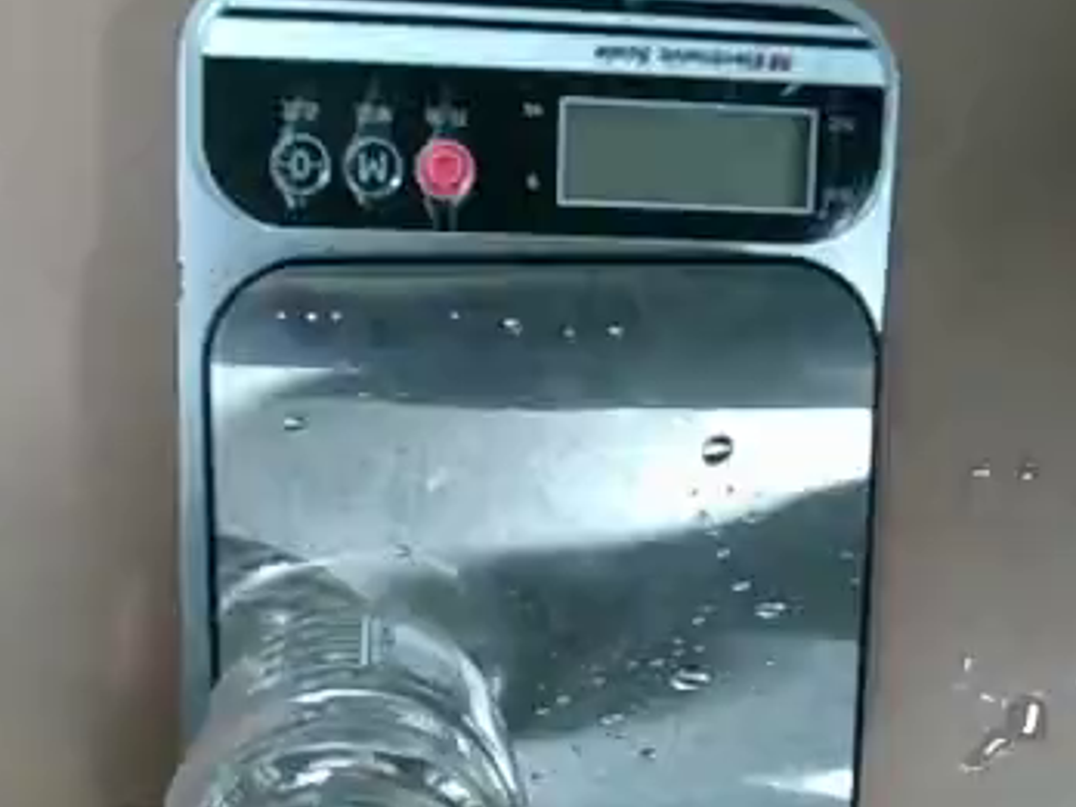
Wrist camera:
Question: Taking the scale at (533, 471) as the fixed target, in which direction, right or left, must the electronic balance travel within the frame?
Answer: left

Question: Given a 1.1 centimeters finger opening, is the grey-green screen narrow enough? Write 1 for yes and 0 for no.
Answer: 0

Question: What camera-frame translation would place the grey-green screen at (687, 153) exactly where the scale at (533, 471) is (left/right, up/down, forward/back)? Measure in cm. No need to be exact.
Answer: 3 left; 7 down; 0 back

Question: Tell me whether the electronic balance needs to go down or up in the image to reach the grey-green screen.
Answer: up

